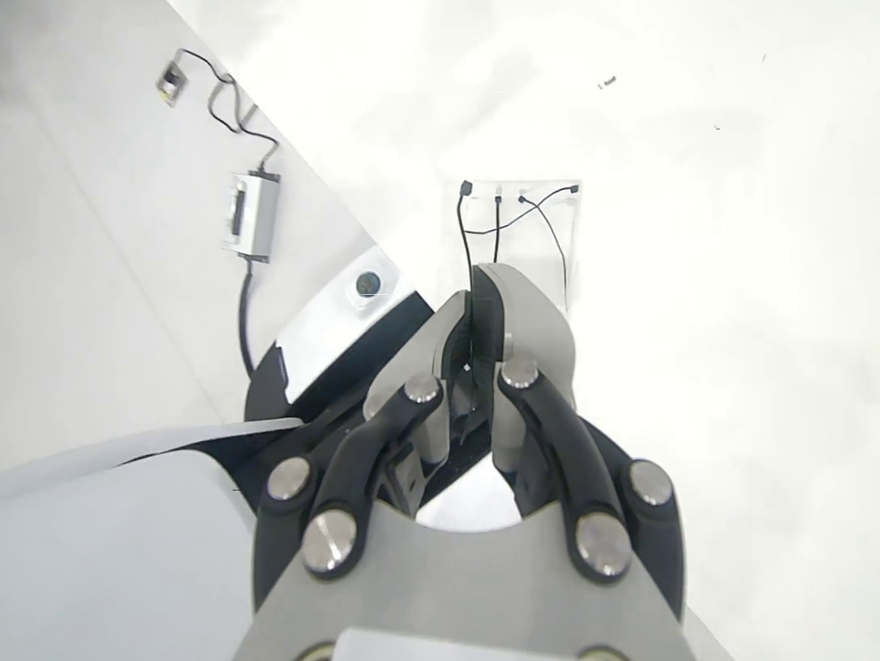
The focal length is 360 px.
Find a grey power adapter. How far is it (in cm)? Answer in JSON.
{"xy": [250, 218], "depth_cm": 112.7}
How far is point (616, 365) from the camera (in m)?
0.257
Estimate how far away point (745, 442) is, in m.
0.234
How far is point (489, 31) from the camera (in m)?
0.279
